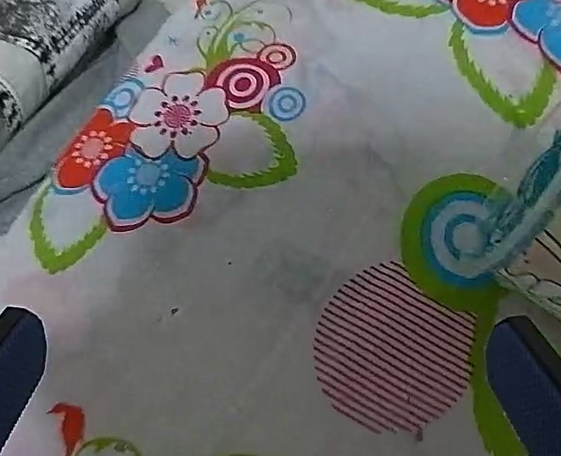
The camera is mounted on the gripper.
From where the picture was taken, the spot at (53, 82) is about 15 in away.
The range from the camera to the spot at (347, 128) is 8 in.
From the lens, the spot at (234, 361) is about 7 in away.
